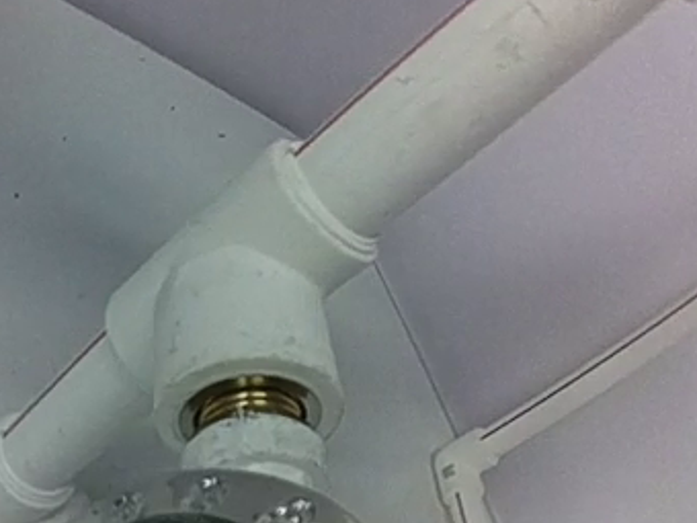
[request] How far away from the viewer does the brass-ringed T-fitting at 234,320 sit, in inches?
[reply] 5 in
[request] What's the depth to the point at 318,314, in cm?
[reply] 14 cm
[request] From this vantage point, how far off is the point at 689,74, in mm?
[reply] 646 mm
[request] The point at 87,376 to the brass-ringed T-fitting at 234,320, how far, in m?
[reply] 0.07 m
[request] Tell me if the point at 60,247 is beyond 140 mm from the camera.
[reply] yes
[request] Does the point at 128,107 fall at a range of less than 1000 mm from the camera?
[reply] yes
